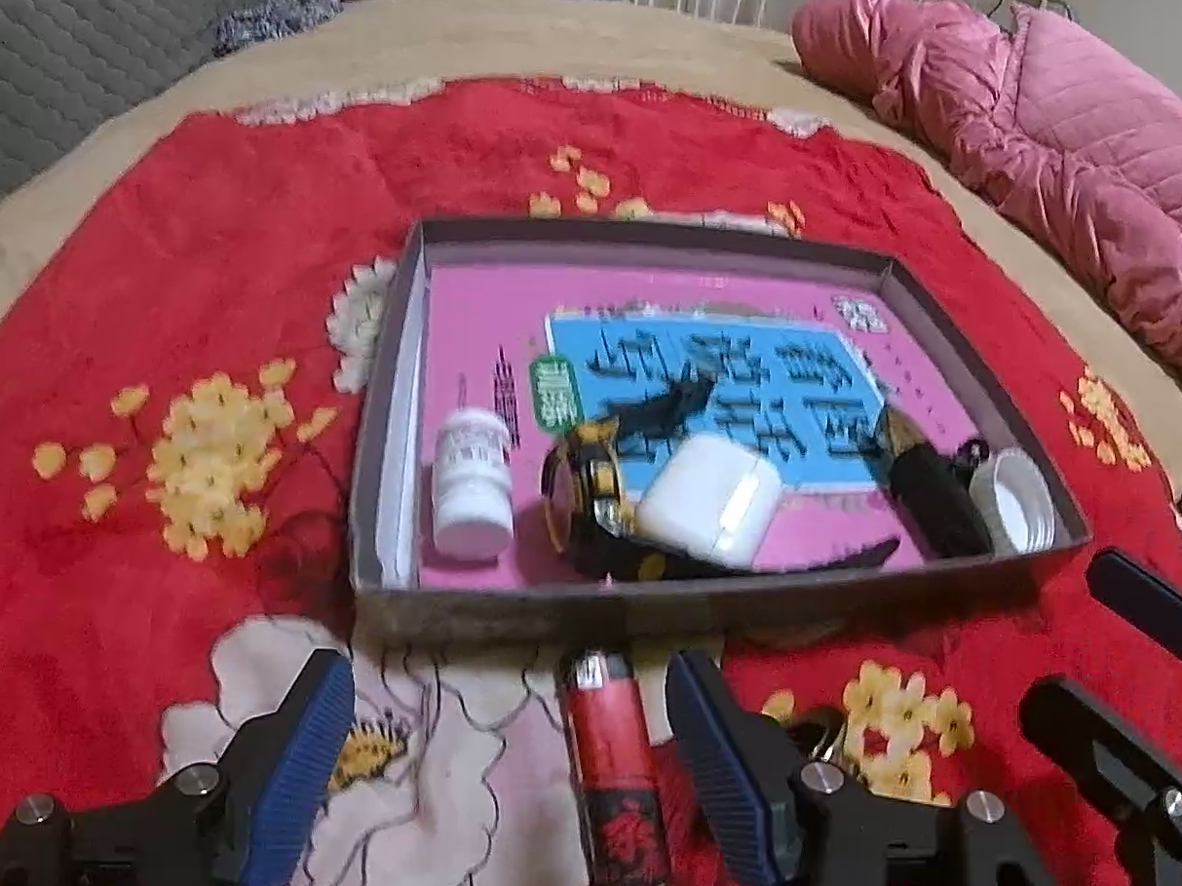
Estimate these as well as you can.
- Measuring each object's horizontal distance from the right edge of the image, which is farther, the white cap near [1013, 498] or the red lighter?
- the red lighter
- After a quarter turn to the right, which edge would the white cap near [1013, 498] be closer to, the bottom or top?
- bottom
